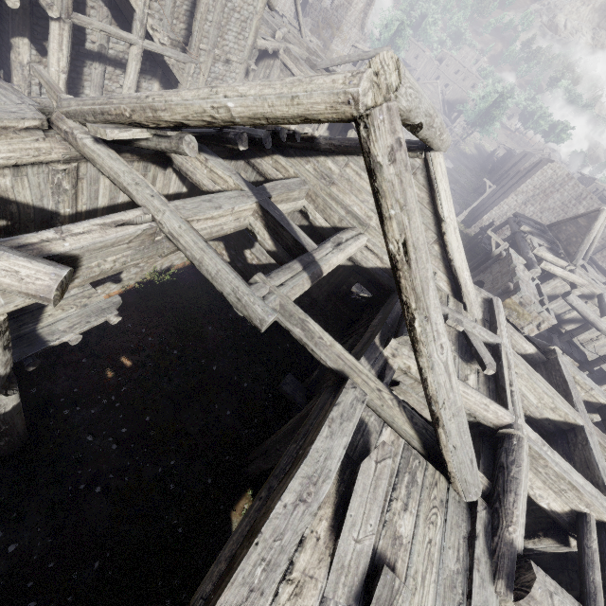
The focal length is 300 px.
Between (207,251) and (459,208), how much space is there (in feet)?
135

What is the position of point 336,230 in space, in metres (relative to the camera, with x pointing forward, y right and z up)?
(8.45, 0.94, 2.02)

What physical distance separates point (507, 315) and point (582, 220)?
46.8ft

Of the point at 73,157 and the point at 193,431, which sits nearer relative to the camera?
the point at 73,157

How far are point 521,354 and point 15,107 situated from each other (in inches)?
487

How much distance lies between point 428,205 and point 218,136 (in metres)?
4.99

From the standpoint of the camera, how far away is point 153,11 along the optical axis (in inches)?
486

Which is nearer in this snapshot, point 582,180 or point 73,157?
point 73,157

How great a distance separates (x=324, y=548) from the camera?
120 inches

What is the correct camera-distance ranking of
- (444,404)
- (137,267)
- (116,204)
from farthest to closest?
(137,267)
(116,204)
(444,404)

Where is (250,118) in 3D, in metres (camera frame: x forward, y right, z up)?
(3.52, -0.61, 2.14)

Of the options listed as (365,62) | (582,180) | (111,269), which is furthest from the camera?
(582,180)

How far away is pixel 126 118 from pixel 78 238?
1938 mm

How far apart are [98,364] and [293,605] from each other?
25.4ft

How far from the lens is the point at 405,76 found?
2984 millimetres

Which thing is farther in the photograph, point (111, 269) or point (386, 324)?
point (386, 324)

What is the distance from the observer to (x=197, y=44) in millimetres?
12250

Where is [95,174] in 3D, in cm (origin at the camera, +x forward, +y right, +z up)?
(608, -417, 257)

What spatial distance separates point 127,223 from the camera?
14.3ft

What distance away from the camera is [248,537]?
9.56ft

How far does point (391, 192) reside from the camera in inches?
122

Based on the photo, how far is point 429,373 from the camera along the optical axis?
3732 mm

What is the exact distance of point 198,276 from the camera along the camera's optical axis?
38.3ft
